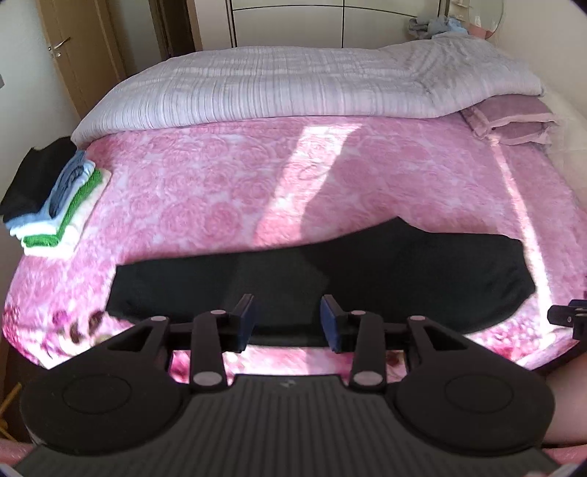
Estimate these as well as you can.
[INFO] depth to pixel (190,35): 312 centimetres
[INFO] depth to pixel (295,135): 82 centimetres
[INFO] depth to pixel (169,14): 245 centimetres
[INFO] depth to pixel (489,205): 63 centimetres
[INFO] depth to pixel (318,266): 53 centimetres
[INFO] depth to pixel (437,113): 83 centimetres
